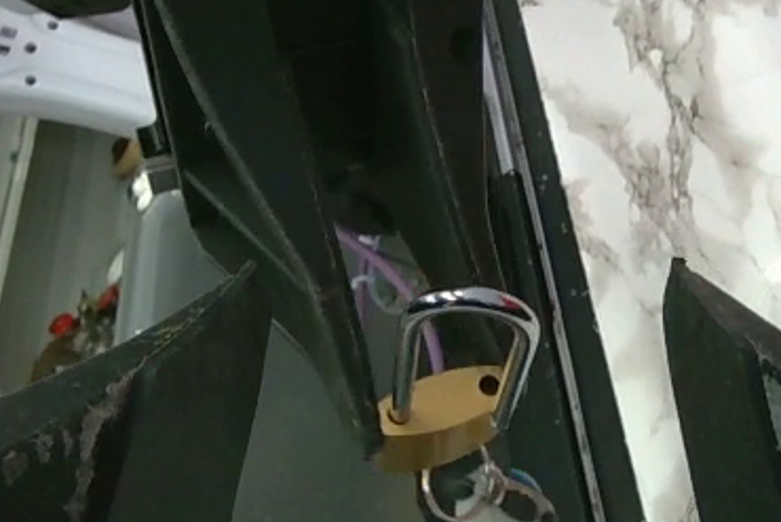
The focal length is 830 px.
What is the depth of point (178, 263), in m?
0.89
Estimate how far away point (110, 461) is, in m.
0.09
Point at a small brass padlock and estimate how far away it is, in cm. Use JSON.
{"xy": [440, 417], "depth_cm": 17.8}
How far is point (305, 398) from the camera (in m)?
0.65
